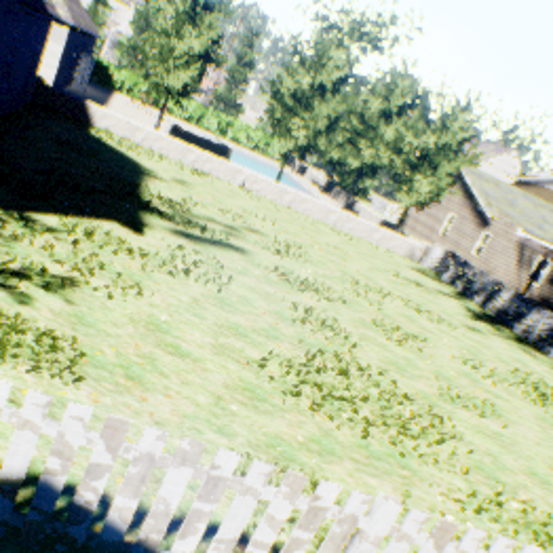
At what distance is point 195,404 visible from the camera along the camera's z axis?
27.2 feet

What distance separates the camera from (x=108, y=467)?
4.52 metres

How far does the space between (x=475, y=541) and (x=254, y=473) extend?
196 centimetres

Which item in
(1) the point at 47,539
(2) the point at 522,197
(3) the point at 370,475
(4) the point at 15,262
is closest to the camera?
(1) the point at 47,539

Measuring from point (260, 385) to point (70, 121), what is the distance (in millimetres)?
21913

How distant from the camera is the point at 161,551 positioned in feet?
15.9

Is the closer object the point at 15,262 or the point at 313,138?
the point at 15,262

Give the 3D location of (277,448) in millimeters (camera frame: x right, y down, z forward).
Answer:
(3, 2089, 7966)

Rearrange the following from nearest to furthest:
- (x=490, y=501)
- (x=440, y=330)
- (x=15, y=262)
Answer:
(x=490, y=501)
(x=15, y=262)
(x=440, y=330)

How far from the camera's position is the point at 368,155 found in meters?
44.0

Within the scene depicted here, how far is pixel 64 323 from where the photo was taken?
884cm

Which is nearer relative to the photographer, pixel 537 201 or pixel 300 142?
pixel 300 142

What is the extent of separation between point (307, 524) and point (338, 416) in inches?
200

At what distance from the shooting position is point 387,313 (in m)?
19.3

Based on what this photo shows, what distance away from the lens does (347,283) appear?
21.0 meters

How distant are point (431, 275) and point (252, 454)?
1040 inches

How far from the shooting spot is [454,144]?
117ft

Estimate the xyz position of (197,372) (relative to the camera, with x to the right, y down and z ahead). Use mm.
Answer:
(-1121, 1362, 9283)

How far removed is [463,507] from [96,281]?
21.6ft

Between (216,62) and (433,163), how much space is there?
1218 centimetres

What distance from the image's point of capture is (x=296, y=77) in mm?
34444

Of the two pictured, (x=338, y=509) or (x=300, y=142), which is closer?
(x=338, y=509)

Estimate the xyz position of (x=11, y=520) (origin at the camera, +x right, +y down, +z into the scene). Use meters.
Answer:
(-1.91, 1.76, 4.53)
